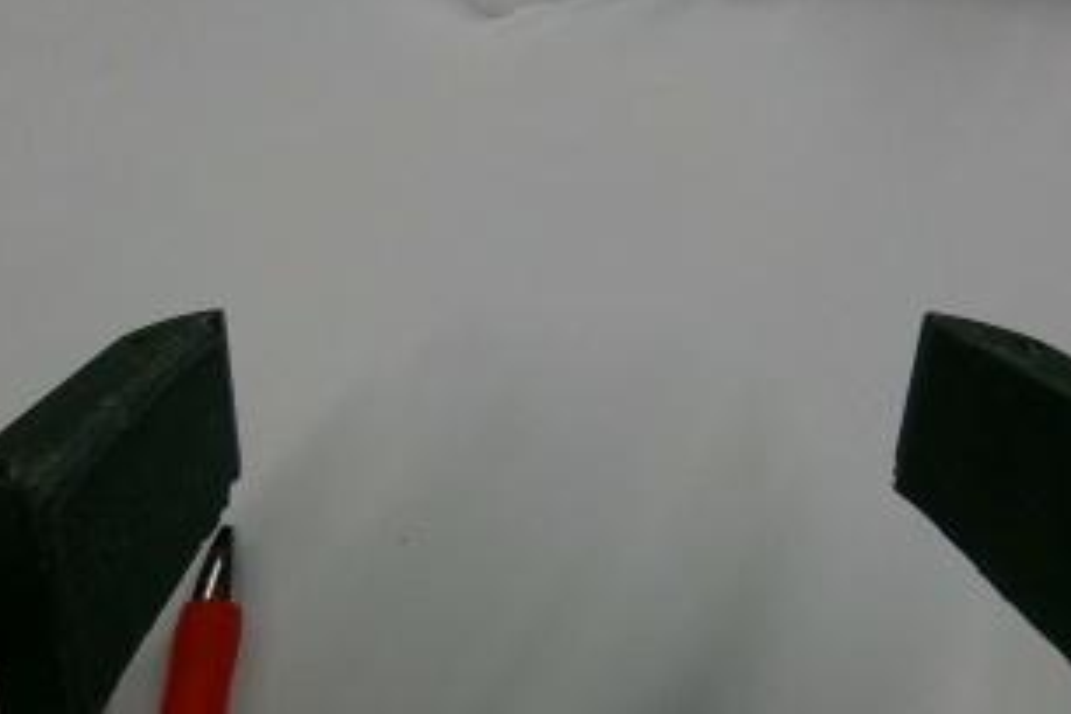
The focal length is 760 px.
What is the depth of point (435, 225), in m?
0.23
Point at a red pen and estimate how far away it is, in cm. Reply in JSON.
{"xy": [208, 628], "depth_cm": 13.8}
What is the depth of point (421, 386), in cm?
18.7
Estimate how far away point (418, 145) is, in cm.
25.3
